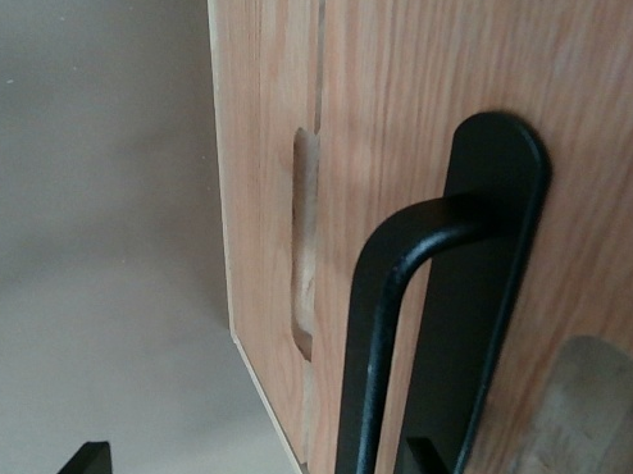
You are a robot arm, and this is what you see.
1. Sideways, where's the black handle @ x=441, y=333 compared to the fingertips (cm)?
Right by 5.4 cm
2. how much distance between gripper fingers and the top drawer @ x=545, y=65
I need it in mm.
129 mm
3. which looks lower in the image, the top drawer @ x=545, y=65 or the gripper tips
The gripper tips
